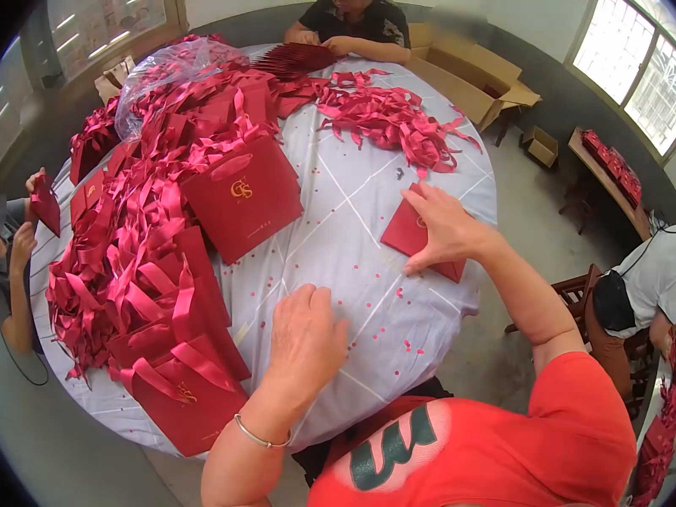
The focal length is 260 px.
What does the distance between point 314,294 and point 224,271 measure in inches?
6.06

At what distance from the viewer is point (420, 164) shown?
47.0cm

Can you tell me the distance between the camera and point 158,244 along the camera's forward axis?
0.27 meters

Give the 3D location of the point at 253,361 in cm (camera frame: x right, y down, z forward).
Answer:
(-10.7, 13.4, 29.3)

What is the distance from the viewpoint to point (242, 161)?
0.993 feet

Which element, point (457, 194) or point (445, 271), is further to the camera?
point (457, 194)

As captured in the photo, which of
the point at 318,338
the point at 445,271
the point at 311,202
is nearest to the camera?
the point at 318,338

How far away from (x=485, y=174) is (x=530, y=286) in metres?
0.32

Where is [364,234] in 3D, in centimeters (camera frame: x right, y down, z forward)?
(4.1, -2.9, 39.5)

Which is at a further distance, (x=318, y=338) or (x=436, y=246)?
(x=436, y=246)

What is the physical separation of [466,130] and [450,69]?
106.1 cm

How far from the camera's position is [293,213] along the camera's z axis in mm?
396

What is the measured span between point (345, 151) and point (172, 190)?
326mm

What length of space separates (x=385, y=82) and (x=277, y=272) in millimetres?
679

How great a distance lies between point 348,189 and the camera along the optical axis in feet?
1.42

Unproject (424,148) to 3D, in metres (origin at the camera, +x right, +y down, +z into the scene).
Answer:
(0.171, -0.212, 0.472)

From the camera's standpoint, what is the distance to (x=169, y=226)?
0.912 ft

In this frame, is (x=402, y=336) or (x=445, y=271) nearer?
(x=402, y=336)

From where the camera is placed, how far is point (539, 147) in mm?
1731

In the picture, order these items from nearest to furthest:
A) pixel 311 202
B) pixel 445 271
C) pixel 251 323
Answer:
1. pixel 251 323
2. pixel 445 271
3. pixel 311 202

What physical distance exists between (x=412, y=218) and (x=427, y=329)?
176 mm

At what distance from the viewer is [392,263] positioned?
37.5cm

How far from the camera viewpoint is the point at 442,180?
18.02 inches
